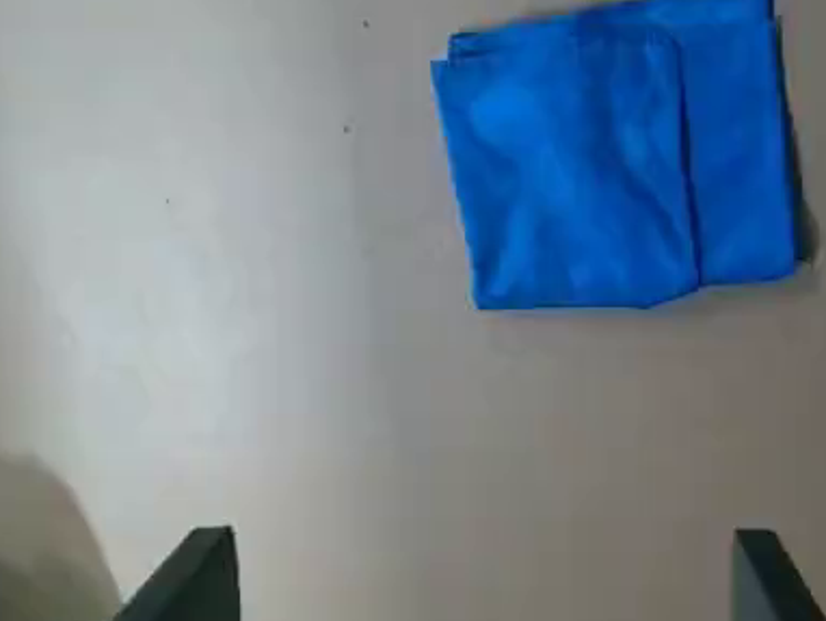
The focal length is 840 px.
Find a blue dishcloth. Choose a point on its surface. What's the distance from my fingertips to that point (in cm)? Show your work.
Where the fingertips would meet: at (491, 537), depth ≈ 15.6 cm
Blue dishcloth: at (619, 148), depth ≈ 41.7 cm
Ahead = object depth - fingertip depth = 41.7 - 15.6 = 26.1 cm
Right of the fingertips ≈ 5.0 cm
Down from the fingertips ≈ -10.2 cm
Total distance = √(ahead² + right² + down²) = √(26.1² + 5.0² + (-10.2)²) = 28.5 cm
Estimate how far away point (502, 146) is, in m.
0.43
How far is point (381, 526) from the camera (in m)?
0.50
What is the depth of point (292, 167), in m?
0.46
